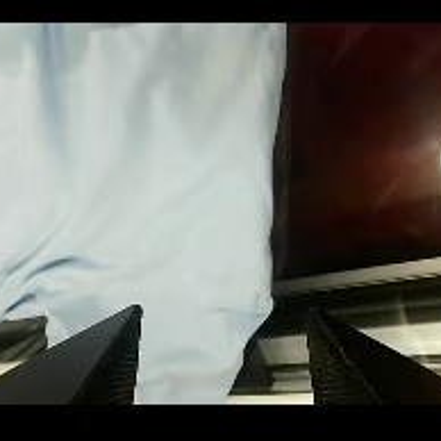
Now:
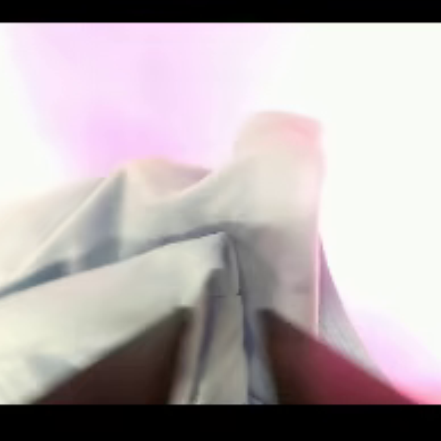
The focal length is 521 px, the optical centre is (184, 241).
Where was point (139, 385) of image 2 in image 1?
on the gripper
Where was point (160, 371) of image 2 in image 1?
on the gripper
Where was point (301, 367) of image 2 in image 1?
on the gripper
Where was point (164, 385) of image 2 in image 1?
on the gripper
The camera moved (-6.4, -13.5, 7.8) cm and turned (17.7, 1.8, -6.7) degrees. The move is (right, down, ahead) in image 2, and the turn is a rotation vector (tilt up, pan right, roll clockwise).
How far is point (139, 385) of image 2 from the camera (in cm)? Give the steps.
In image 1: it moves with the camera, so can't triangulate
Estimated depth ≈ 11.0 cm
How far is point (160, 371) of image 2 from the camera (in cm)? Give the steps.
In image 1: it moves with the camera, so can't triangulate
Estimated depth ≈ 12.4 cm
